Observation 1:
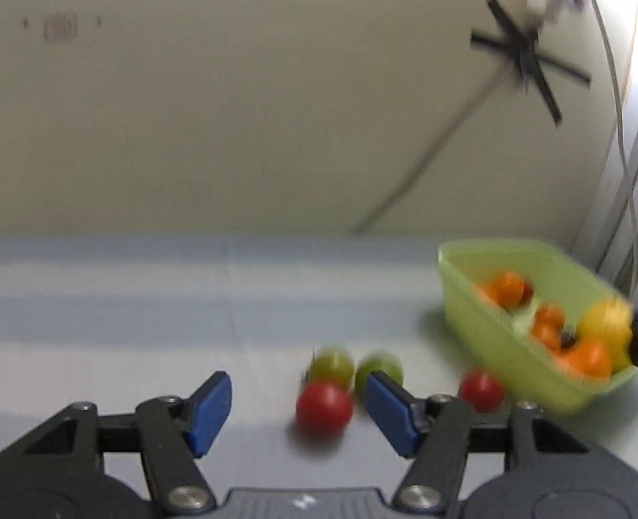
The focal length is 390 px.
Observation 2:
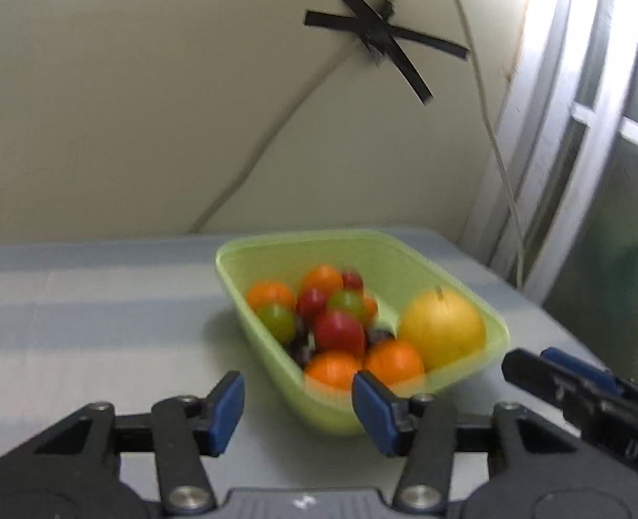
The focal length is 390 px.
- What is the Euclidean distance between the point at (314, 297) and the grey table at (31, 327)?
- 22.3 cm.
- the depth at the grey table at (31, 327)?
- 23.8 cm.
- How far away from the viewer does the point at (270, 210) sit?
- 47.0 cm.
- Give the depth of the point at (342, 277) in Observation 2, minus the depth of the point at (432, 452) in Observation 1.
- 25.5 cm.
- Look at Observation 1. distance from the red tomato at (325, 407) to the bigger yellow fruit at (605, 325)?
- 23.3 cm.
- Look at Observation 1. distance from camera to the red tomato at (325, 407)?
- 18.9 cm.
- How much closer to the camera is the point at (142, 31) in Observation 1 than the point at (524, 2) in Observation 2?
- 15.4 cm.
